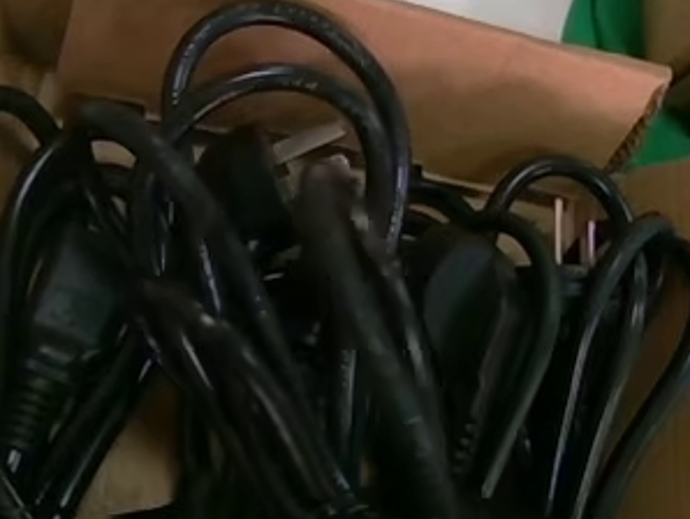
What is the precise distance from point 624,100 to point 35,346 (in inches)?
7.21

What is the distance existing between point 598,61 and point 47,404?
178 mm

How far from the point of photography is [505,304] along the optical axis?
0.791 ft

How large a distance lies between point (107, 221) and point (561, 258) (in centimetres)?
14.4

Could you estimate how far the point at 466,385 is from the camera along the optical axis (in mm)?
234

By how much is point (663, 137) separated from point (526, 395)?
0.441 feet

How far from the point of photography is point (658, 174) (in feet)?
0.97

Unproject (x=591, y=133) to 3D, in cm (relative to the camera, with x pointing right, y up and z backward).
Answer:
(7.6, 4.0, -28.6)

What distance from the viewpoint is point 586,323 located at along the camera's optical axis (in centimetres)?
24.7

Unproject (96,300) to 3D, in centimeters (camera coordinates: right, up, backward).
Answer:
(-6.2, -1.0, -22.5)

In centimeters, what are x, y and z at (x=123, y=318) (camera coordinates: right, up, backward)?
(-5.6, -1.5, -22.6)

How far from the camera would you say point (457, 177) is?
0.29 metres

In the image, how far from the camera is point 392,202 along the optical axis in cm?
21.0

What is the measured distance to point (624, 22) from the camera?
0.33 meters

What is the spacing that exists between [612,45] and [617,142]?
5.8cm

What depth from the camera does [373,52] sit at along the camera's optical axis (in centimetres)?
24.9

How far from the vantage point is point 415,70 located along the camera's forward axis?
25.7cm
